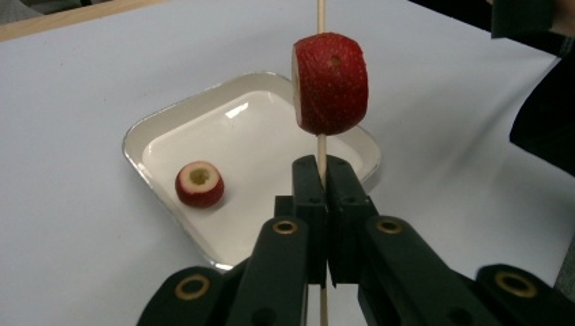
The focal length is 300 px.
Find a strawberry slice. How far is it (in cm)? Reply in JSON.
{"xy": [328, 64], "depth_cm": 7.7}
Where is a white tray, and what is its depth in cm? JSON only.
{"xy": [231, 127], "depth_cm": 25.0}
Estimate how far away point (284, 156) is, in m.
0.23
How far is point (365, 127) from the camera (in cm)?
26.6
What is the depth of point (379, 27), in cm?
39.6
